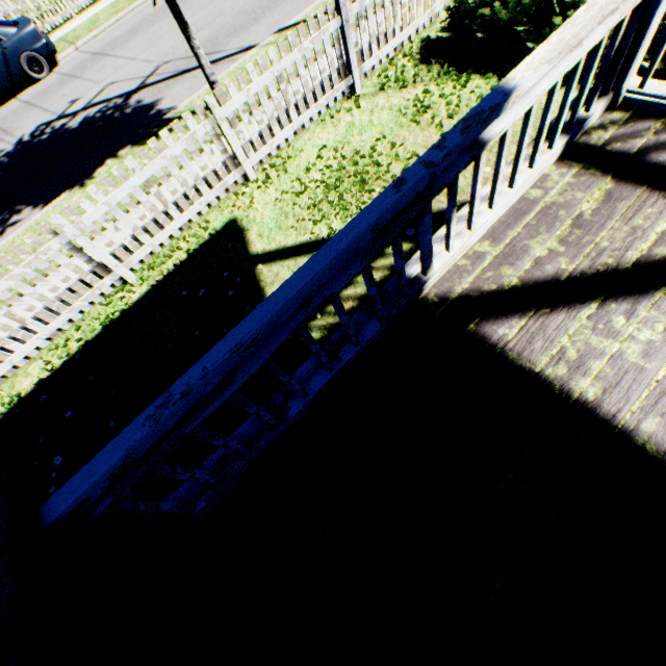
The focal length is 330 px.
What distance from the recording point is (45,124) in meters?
9.27

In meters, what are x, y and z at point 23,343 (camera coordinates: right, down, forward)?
(-4.70, 0.17, 5.05)

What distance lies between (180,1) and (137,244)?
11.8 m

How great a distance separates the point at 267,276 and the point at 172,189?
200 cm

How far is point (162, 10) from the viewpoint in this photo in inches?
442

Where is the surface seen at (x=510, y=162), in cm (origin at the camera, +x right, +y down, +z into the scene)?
(154, -148, 290)

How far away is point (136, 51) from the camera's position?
10.0 metres

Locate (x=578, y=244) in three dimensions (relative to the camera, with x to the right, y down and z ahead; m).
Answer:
(1.83, -0.66, 2.48)

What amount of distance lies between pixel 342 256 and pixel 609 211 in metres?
2.29

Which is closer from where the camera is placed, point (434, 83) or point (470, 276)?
point (470, 276)

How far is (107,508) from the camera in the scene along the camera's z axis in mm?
1582

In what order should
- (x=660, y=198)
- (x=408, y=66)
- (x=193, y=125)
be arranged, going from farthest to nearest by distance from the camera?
(x=408, y=66) → (x=193, y=125) → (x=660, y=198)

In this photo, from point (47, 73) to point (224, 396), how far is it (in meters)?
15.9

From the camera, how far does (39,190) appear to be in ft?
24.7

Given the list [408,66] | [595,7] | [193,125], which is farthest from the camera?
[408,66]

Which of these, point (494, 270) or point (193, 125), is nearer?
point (494, 270)

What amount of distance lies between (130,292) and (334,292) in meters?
4.51

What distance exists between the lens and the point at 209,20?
9609mm

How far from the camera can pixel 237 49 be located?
820 cm

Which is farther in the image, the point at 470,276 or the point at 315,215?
the point at 315,215

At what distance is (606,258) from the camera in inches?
93.6

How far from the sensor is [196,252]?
16.8 feet

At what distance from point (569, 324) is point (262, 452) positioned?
2.26m
